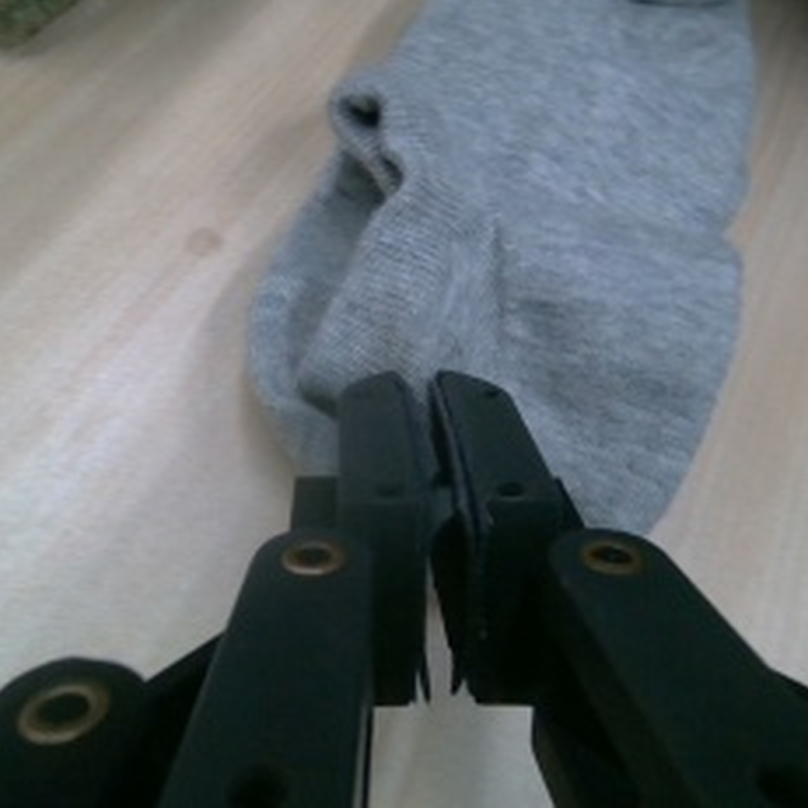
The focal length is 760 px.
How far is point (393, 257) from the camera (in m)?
0.10
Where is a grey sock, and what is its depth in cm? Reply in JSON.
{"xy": [508, 257], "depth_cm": 12.5}
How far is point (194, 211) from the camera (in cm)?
13.4
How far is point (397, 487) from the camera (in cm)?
7.5
